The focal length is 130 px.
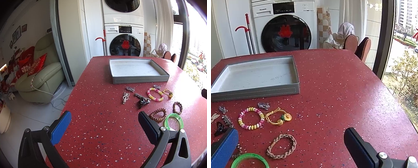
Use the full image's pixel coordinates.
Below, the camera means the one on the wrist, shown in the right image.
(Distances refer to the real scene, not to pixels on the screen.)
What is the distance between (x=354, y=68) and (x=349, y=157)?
378mm

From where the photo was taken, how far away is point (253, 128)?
0.240m

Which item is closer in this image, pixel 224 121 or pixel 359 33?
pixel 224 121

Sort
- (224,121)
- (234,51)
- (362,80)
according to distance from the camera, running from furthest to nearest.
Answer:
(234,51), (362,80), (224,121)

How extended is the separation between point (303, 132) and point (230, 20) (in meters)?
1.274

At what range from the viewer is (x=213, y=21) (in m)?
0.642

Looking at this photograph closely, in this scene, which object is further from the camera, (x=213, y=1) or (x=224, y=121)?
(x=213, y=1)

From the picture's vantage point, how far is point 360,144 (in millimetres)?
81

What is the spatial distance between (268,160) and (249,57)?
0.547 meters

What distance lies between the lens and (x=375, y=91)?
383mm

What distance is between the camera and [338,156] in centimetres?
20.6

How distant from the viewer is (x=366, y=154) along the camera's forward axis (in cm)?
7.1

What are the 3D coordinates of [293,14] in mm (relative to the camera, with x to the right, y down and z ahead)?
(-166, -661, 1039)

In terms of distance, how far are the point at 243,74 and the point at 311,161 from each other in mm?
402

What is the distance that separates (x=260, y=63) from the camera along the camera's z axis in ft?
1.580

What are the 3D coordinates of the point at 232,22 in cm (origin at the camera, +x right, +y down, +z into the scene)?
(-76.9, -63.8, 94.0)

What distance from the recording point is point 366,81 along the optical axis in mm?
430

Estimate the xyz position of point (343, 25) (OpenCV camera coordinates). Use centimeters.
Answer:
(25.5, -48.1, 94.8)

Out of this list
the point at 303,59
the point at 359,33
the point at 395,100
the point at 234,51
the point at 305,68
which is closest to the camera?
the point at 395,100

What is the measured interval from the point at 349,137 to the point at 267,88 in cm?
27.3

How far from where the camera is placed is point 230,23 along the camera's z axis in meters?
0.937

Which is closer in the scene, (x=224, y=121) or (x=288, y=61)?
(x=224, y=121)

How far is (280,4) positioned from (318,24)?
44.8 centimetres
